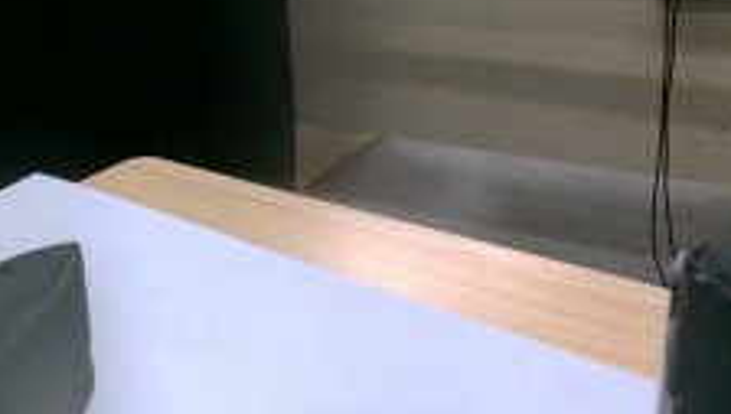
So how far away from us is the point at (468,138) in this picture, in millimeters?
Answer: approximately 1599 mm
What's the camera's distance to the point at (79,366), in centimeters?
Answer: approximately 9 cm
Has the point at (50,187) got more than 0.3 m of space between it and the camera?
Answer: yes
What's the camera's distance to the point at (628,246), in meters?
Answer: approximately 1.59 m
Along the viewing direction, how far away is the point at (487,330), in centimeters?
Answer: approximately 34 cm
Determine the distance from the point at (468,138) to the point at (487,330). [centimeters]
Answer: approximately 128 cm
